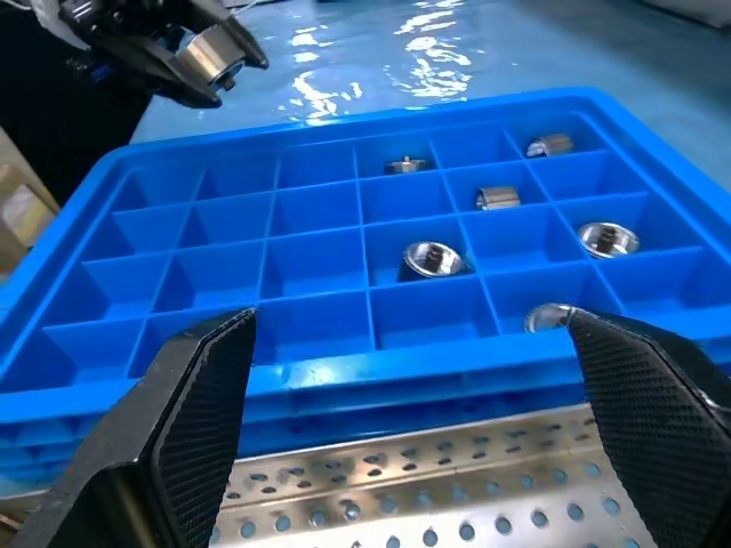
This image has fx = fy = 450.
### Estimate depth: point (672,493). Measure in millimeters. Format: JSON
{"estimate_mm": 67}

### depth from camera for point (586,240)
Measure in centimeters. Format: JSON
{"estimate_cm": 24.2}

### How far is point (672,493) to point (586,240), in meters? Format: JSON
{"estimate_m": 0.198}

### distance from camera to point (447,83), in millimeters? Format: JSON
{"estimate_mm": 486}

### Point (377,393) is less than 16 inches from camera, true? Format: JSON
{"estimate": true}

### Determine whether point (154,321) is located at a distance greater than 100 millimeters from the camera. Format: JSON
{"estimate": true}

